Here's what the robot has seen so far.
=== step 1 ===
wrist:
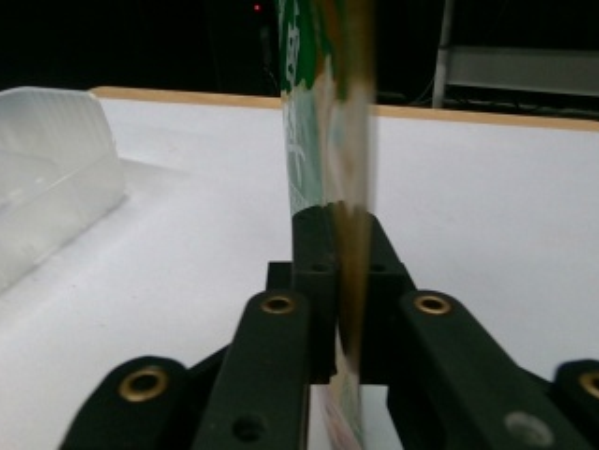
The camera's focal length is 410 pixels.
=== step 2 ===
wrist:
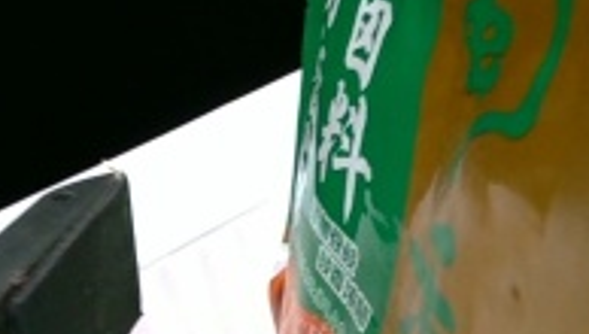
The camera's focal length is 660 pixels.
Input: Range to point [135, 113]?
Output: 116 cm
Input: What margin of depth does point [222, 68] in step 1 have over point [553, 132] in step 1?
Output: 117 cm
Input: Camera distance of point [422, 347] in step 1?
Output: 6 cm
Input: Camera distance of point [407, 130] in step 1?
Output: 43 cm
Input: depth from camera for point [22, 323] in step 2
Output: 7 cm
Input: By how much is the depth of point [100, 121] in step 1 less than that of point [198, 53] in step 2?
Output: 83 cm
